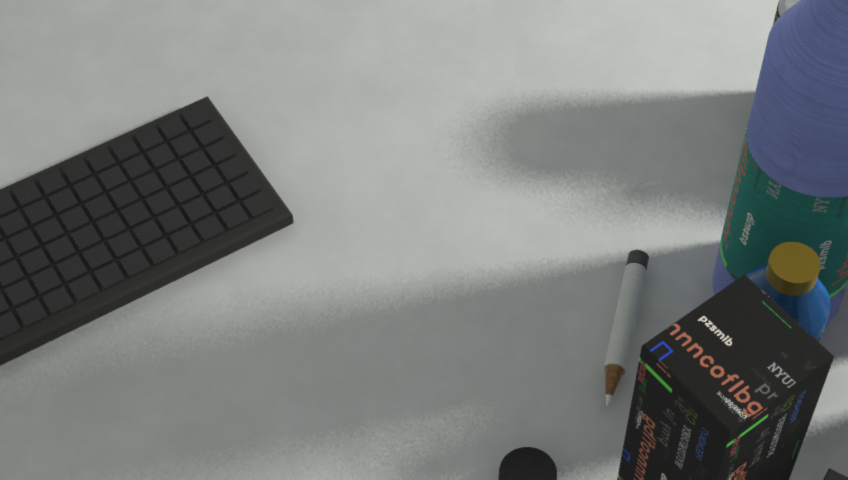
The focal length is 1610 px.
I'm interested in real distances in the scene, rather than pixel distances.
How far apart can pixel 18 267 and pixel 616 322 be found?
0.406 meters

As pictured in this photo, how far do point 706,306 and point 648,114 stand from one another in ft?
1.253

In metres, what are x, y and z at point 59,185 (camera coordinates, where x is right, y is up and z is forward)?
(-0.257, 0.038, 1.133)

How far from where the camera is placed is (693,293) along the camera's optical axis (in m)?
1.093

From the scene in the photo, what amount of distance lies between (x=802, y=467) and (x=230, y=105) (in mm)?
490

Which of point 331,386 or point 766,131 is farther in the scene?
point 331,386

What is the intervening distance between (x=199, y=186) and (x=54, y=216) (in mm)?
102

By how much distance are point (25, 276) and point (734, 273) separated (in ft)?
1.558

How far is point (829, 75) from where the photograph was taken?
878 mm

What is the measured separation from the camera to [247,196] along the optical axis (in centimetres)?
112.7

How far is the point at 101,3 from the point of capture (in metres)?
1.262

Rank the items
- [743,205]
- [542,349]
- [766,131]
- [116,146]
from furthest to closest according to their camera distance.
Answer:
[116,146] > [542,349] > [743,205] > [766,131]

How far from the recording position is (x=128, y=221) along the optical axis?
1.113 m

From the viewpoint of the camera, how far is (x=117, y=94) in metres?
1.206

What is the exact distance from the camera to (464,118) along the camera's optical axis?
1188 mm

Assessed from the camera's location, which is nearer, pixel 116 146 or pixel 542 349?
pixel 542 349

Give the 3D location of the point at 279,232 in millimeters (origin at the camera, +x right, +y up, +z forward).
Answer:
(-101, 5, 1128)

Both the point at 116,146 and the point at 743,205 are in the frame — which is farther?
the point at 116,146

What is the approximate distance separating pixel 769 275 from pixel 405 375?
251 millimetres

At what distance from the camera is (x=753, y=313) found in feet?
2.712

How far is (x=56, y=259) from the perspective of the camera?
1.095 m

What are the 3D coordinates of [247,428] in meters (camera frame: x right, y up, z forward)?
(-0.114, -0.121, 1.035)

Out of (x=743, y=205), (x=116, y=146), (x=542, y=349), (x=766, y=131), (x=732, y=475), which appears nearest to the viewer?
(x=732, y=475)
